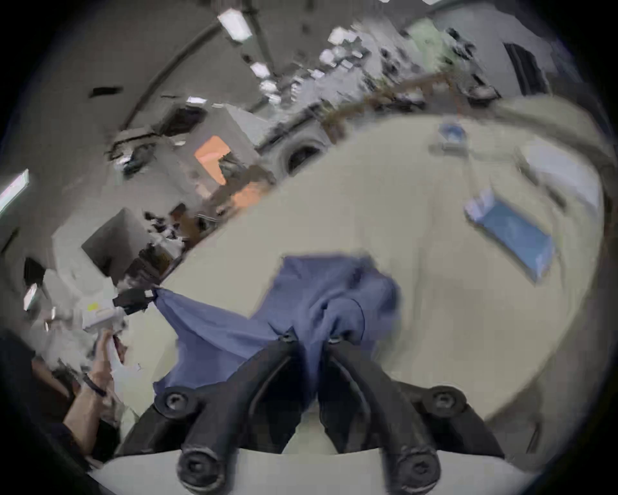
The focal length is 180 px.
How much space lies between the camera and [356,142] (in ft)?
2.69

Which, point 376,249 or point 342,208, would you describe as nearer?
point 376,249

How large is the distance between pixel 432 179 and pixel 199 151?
7212 mm

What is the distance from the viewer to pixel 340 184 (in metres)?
0.55

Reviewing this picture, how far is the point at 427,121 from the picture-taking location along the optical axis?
54.9cm

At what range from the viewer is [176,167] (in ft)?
15.46

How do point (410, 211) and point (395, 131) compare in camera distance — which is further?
point (395, 131)

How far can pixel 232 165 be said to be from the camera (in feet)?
5.20

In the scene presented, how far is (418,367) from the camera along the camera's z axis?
148 mm

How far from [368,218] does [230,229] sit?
0.83m

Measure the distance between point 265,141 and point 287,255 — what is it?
131.6 cm

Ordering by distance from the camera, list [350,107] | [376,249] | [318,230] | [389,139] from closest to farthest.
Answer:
[376,249], [318,230], [389,139], [350,107]

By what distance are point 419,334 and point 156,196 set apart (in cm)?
672.4

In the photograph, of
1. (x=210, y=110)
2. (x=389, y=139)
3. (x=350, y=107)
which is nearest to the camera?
(x=389, y=139)

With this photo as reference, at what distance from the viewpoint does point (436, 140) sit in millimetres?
362

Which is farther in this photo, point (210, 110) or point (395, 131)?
point (210, 110)

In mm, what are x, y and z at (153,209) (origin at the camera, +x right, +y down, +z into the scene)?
(-4668, -1132, 4115)

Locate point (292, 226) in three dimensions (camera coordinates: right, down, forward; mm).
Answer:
(-48, -61, 532)

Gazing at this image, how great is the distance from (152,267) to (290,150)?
4944 mm

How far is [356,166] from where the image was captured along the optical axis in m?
0.59

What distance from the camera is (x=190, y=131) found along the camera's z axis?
14.752 ft

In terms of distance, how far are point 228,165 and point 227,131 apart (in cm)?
498.5

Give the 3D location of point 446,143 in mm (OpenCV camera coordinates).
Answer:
(350, -265, 330)
